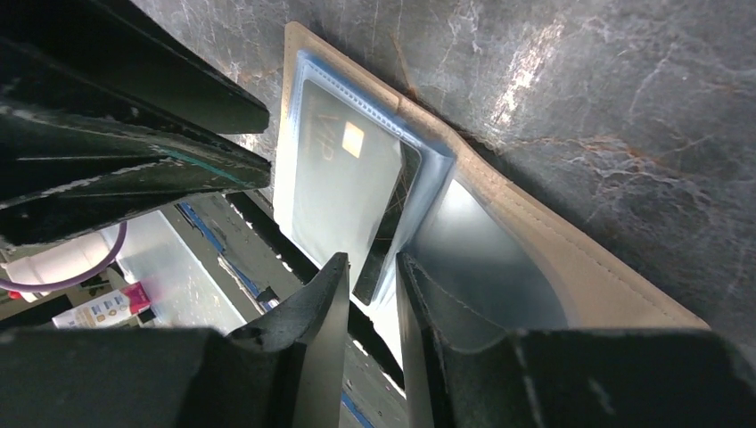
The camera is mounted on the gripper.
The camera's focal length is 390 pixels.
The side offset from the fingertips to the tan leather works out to 0.06m to the right.
